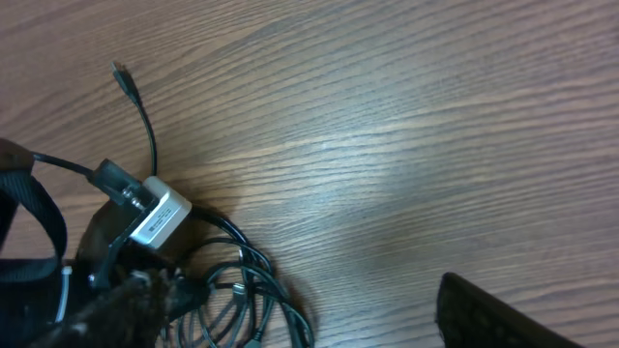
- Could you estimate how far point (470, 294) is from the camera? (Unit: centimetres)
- 8 centimetres.
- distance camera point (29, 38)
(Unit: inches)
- 14 inches.
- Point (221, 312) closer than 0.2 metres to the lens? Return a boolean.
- False
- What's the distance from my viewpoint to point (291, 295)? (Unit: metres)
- 0.29 metres.
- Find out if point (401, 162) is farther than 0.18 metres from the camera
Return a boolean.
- True
